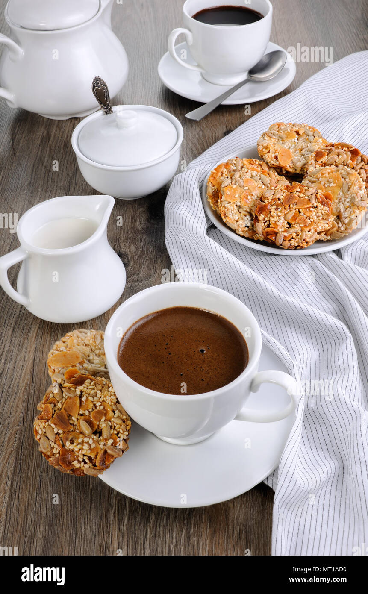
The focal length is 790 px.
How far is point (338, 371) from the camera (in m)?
0.59
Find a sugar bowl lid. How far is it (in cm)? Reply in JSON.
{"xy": [127, 136], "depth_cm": 69.1}
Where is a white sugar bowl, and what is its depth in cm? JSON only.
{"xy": [128, 150], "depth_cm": 68.7}
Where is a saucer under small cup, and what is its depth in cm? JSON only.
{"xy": [207, 457], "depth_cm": 53.1}
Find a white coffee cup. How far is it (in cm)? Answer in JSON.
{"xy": [197, 407], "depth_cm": 48.9}
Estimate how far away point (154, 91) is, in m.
0.91
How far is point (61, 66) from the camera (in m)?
0.78
